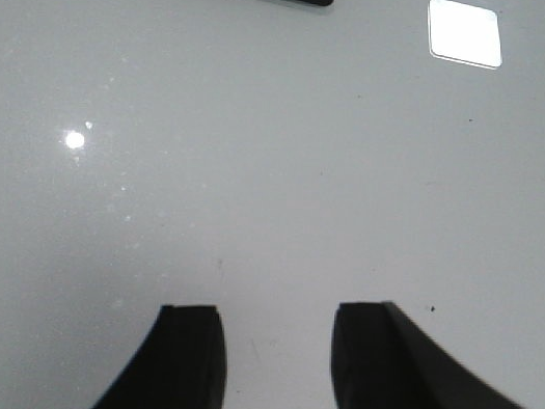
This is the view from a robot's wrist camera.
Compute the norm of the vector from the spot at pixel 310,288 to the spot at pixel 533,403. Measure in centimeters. 16.4 centimeters
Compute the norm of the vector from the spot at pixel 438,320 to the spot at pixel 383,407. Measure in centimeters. 29.3 centimeters
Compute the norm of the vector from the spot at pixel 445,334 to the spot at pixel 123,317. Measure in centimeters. 21.4 centimeters
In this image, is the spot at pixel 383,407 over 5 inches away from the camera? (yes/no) no
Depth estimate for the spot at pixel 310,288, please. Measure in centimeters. 34.7 centimeters
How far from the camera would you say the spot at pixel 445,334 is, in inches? 13.8 inches
